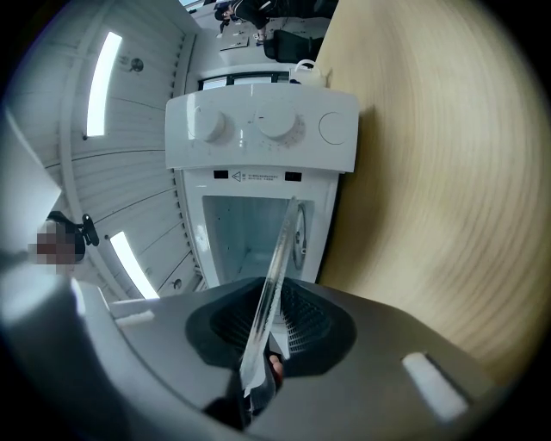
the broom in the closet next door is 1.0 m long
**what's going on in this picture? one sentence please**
a wide, sideways view from a gripper facing an open white microwave on a wooden surface, in a room with bright ceiling lights.

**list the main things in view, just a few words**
white microwave, wooden surface, ceiling lights, gripper

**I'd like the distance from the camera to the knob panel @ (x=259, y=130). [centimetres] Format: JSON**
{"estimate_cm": 12.1}

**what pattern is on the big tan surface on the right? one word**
woodgrain

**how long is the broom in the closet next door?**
1.0 m

